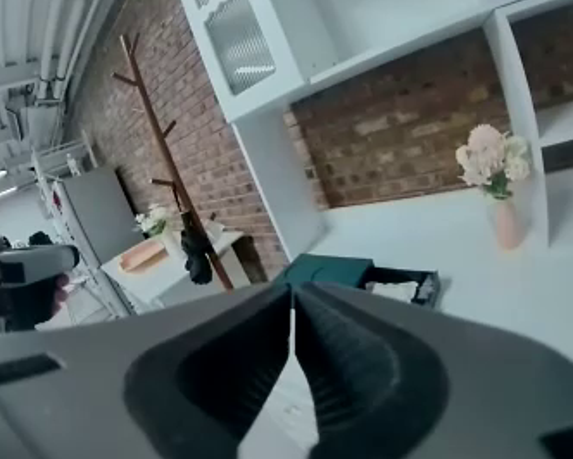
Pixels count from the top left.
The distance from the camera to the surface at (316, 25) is 57.2 cm.
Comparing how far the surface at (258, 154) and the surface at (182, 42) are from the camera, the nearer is the surface at (258, 154).
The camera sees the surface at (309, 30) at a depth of 54.3 cm.
